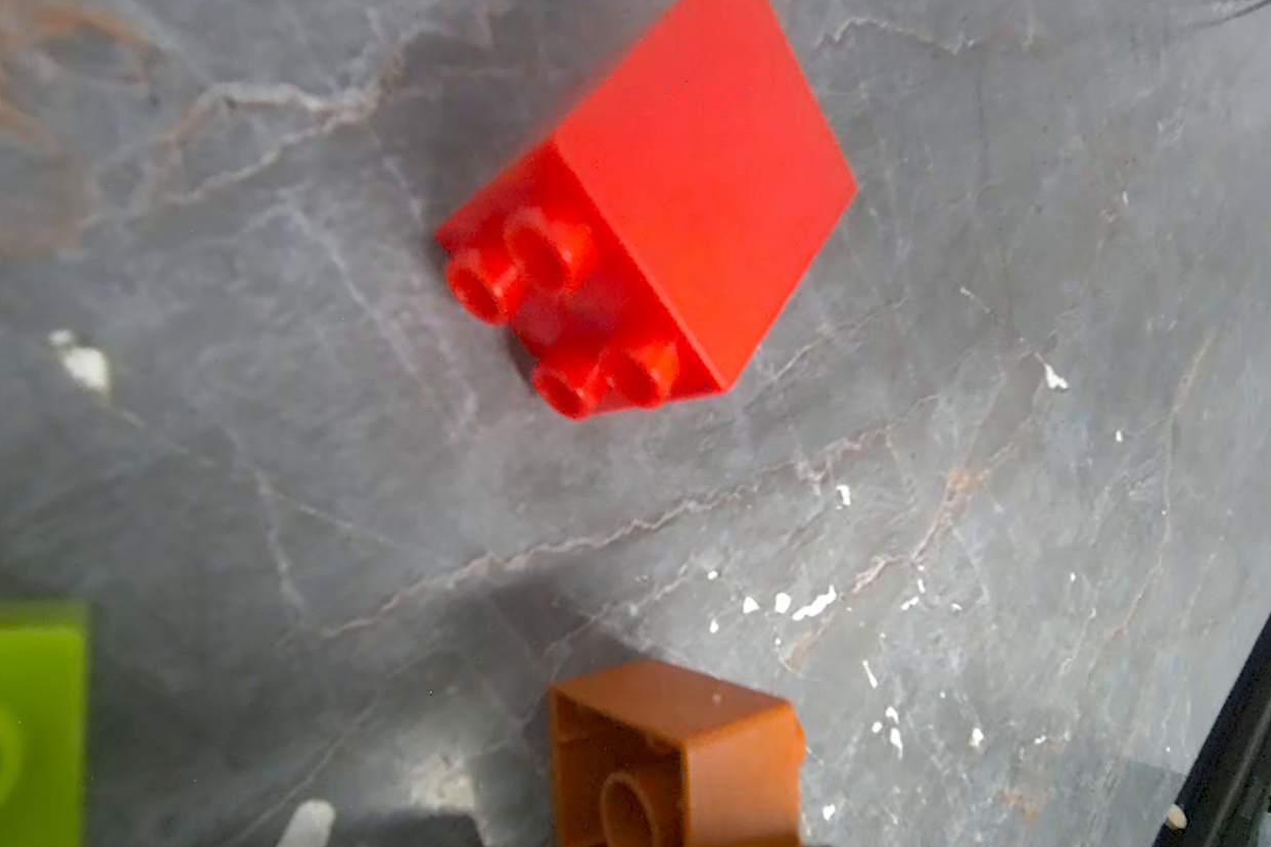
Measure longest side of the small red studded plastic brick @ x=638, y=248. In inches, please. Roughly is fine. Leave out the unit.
2
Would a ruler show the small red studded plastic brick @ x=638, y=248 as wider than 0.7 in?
Yes.
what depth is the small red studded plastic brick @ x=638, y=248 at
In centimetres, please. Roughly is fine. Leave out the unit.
7
